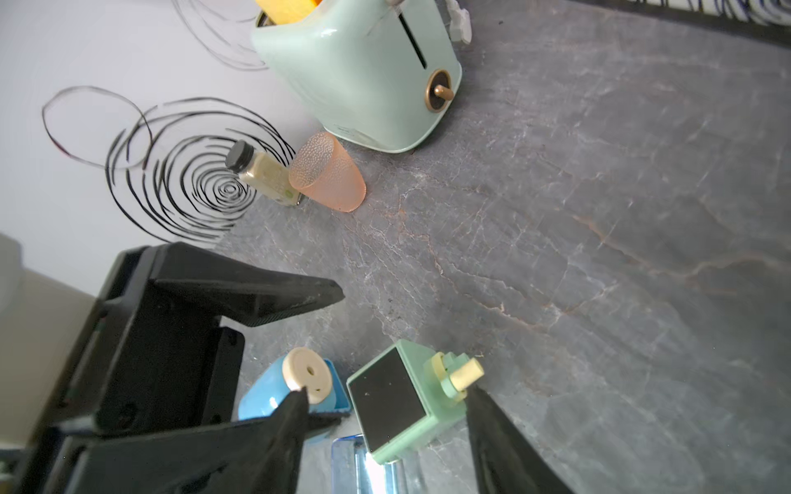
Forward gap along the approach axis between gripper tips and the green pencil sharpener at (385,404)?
~0.053 m.
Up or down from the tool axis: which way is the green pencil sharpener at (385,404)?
Down.
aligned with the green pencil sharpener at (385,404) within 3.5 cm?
No.
